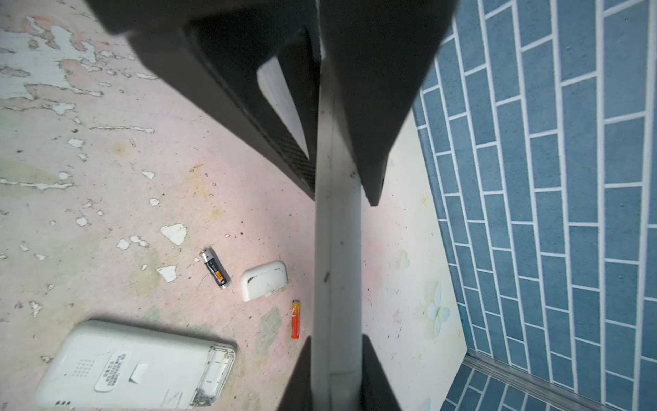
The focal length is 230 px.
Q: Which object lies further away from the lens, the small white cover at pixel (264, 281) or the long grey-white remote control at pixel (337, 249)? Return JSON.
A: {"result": "small white cover"}
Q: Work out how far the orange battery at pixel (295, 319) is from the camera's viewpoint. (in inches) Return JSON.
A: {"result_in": 11.7}
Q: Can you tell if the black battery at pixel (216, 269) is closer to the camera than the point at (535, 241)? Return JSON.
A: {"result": true}
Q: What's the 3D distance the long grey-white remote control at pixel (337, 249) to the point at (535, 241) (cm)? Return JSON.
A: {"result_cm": 55.0}
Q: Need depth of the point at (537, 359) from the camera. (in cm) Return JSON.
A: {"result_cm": 56.0}
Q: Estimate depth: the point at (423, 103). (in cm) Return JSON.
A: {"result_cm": 49.3}
